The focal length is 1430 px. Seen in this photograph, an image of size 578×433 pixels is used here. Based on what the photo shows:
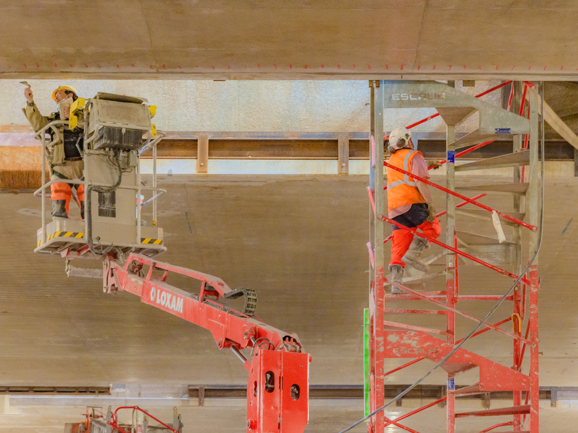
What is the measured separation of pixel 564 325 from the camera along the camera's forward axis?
31061 mm

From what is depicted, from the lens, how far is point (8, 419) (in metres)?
44.0

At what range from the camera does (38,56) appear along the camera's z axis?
14.9 meters

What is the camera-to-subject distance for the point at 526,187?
689 inches

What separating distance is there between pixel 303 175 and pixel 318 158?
0.37 m

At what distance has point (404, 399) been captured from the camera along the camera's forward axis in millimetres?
38806

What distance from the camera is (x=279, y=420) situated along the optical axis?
12711mm

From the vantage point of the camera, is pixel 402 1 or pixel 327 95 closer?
pixel 402 1

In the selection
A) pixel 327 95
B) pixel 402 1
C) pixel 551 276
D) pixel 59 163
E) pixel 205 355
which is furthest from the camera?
pixel 205 355

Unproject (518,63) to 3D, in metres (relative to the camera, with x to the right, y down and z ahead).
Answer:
(2.42, -1.62, 15.10)

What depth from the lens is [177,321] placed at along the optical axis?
29780 millimetres

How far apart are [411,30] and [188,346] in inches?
763

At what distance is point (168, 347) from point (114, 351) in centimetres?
148

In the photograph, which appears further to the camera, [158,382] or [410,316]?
[158,382]

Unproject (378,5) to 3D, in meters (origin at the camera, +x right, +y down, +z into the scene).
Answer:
(0.84, -1.97, 13.36)

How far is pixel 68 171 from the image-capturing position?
62.2ft

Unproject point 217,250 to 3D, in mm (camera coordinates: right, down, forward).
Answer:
(-1324, 618, 26335)

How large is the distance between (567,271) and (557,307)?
3025 mm

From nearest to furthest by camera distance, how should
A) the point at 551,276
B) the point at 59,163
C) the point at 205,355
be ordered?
1. the point at 59,163
2. the point at 551,276
3. the point at 205,355

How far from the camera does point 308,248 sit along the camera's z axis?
26.0 meters

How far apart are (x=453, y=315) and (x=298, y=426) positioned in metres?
4.87

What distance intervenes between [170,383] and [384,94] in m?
23.5

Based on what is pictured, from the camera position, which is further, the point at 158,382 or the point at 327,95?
the point at 158,382
